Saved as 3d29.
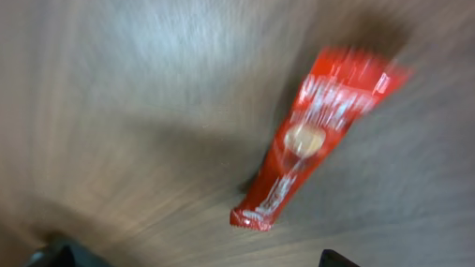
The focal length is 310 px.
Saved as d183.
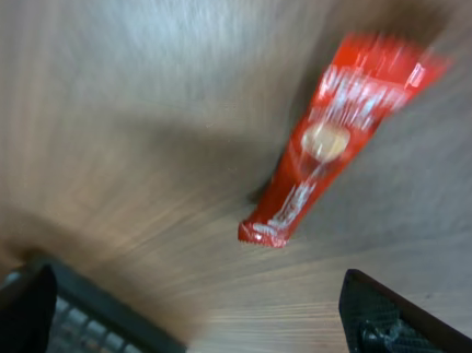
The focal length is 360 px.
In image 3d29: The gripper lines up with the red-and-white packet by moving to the right.
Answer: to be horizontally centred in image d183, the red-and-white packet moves left.
